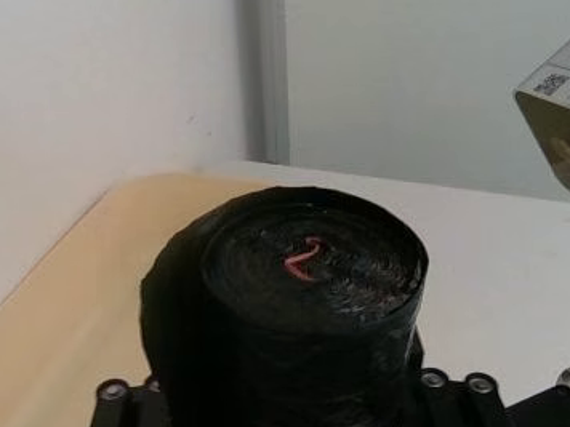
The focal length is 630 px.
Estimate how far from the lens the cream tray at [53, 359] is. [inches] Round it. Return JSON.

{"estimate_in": 19}

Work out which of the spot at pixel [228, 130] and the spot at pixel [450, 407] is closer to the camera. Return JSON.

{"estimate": "spot at pixel [450, 407]"}

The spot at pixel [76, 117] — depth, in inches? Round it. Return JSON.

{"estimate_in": 20}

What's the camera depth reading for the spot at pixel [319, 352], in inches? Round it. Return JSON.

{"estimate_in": 4}

